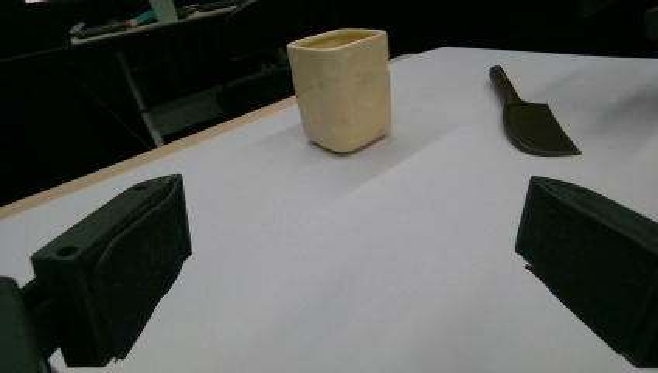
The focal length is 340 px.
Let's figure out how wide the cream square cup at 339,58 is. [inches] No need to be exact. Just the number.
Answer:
4
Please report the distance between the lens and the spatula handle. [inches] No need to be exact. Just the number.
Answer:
18
